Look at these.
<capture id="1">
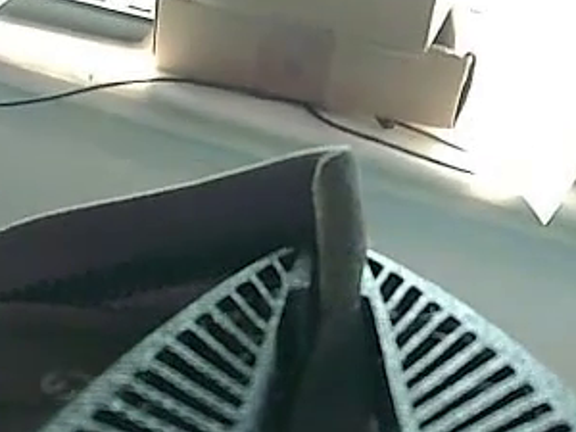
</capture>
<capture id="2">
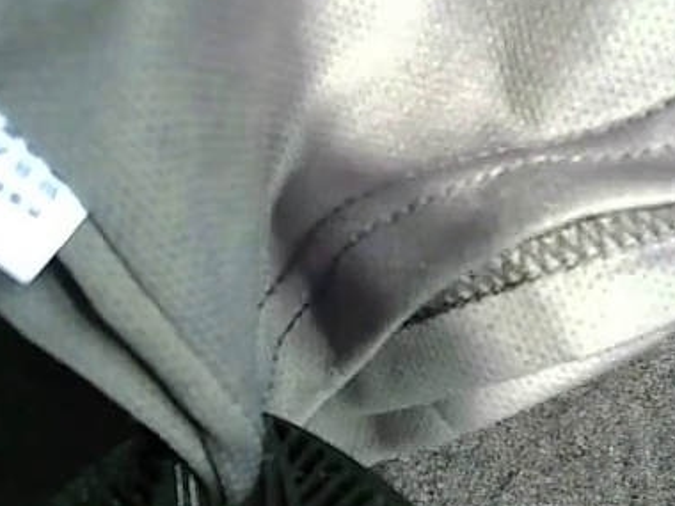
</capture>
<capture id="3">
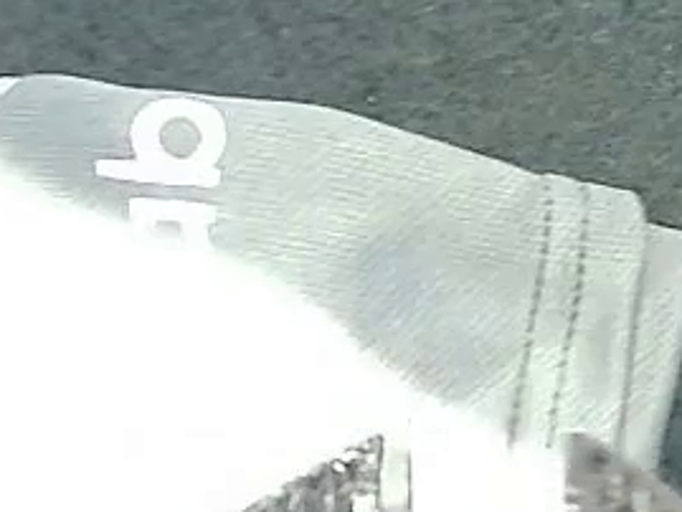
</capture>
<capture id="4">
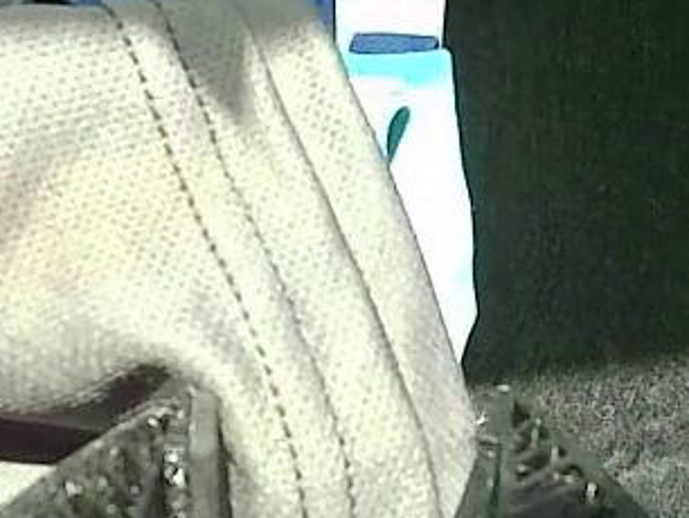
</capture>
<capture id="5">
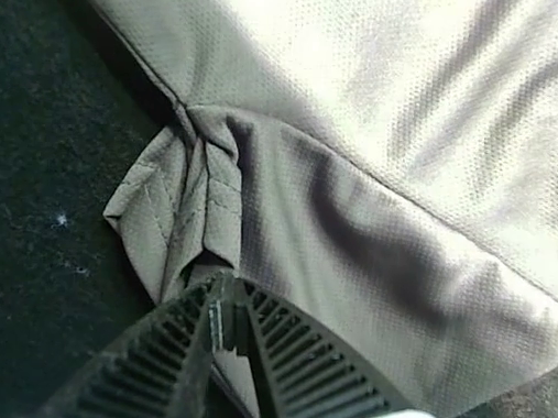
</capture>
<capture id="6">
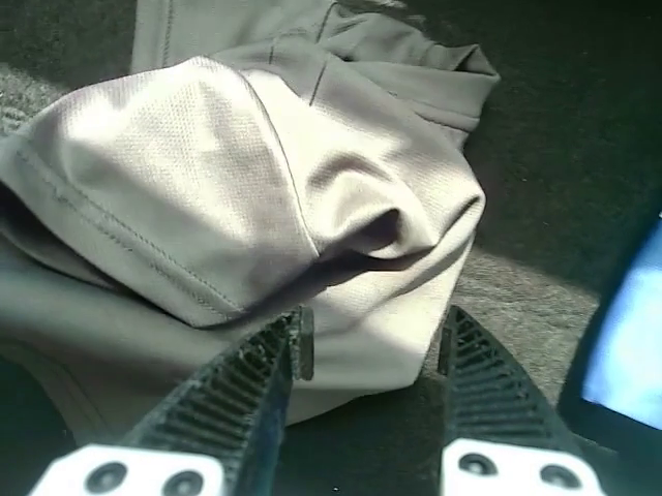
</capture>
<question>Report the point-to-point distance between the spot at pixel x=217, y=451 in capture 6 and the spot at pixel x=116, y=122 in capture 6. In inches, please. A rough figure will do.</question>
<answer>5</answer>
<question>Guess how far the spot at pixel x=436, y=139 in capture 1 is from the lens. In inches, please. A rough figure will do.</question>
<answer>24</answer>
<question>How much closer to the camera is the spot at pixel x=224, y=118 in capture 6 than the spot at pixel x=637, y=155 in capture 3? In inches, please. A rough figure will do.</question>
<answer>1</answer>
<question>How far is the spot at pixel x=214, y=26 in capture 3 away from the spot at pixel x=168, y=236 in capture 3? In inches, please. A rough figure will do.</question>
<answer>2</answer>
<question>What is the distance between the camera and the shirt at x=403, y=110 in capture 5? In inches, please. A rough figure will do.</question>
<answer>6</answer>
